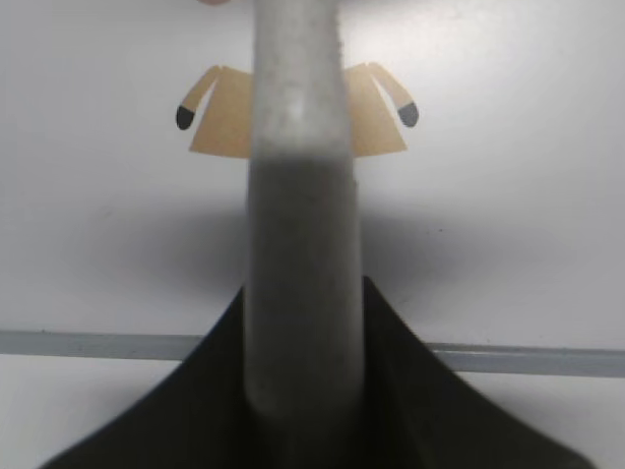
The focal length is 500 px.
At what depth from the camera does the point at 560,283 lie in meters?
0.137

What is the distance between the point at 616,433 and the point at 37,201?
0.614 feet

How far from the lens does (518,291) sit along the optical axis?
0.455ft

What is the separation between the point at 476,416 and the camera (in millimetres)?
67

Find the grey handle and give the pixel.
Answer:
(297, 196)

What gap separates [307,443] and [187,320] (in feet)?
0.269

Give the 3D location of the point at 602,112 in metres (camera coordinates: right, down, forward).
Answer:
(0.073, -0.031, 0.126)

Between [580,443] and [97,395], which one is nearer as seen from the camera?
[580,443]

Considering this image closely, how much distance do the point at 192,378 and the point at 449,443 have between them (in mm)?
40

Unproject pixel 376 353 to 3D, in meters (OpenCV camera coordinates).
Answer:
(0.011, 0.021, 0.087)

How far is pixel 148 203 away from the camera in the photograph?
15.0 centimetres

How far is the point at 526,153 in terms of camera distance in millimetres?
131

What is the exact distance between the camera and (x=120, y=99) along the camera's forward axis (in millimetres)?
145

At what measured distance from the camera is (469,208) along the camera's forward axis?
13.6 centimetres

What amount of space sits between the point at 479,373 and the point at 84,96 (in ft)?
0.468

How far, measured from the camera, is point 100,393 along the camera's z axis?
0.172m

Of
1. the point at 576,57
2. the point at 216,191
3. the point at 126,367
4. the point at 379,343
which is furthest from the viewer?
the point at 126,367

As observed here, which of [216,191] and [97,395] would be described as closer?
[216,191]
